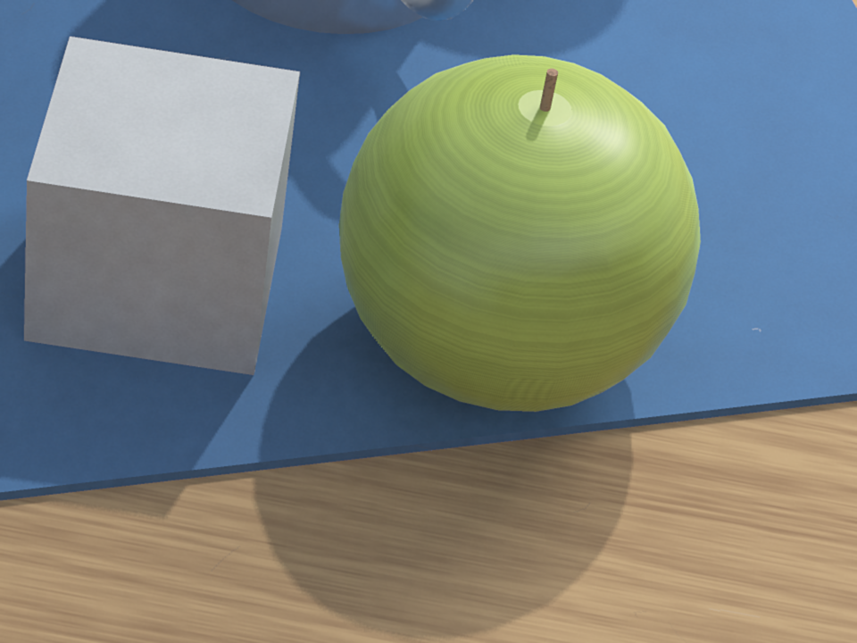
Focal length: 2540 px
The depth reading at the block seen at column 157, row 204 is 56 centimetres.
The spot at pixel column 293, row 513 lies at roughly 57 centimetres from the camera.
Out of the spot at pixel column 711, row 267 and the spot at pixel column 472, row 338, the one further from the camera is the spot at pixel column 711, row 267.
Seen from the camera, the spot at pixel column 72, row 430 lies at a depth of 57 centimetres.
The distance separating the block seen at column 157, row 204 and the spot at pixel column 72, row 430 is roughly 6 centimetres.
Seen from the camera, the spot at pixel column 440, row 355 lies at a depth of 56 centimetres.
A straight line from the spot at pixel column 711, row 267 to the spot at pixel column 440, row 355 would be 11 centimetres long.
